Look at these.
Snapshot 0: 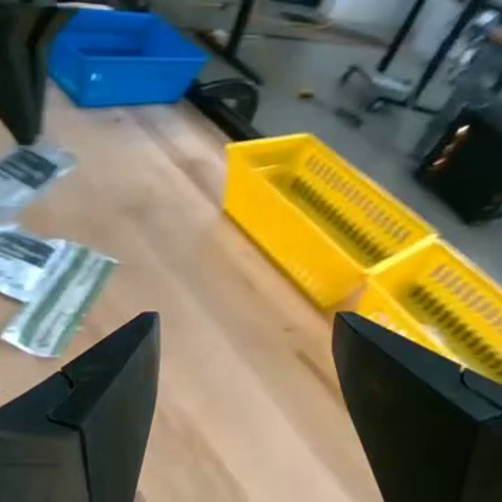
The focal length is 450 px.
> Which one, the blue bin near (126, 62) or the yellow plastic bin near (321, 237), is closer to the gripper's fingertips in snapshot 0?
yellow plastic bin
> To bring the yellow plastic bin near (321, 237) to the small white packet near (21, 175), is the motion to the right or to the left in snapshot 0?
left
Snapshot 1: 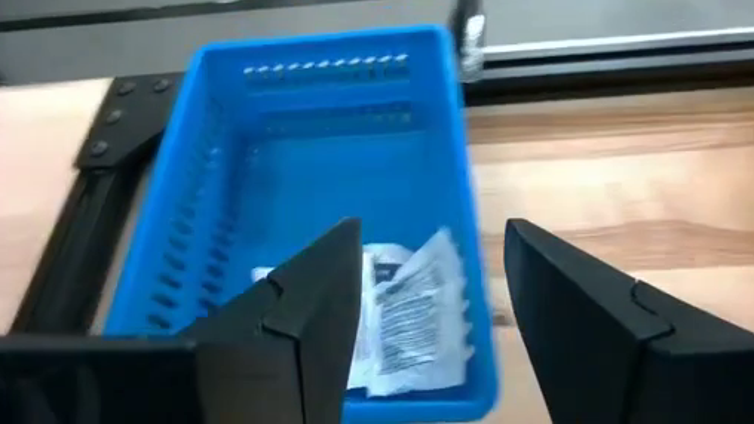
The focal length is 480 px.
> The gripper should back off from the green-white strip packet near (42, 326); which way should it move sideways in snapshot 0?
right
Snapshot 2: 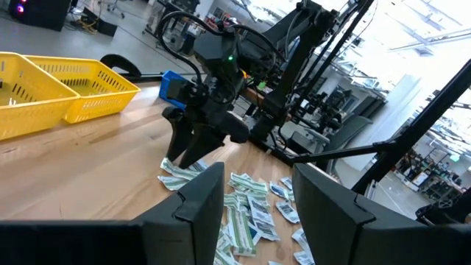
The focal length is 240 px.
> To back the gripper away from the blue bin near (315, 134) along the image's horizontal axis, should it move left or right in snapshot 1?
right
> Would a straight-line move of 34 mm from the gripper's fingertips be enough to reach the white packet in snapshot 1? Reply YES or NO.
NO.
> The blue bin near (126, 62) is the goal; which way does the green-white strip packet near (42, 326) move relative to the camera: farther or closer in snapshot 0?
farther
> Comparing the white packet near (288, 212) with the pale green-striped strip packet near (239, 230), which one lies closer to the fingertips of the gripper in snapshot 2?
pale green-striped strip packet
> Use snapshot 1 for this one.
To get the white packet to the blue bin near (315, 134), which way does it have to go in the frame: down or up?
up
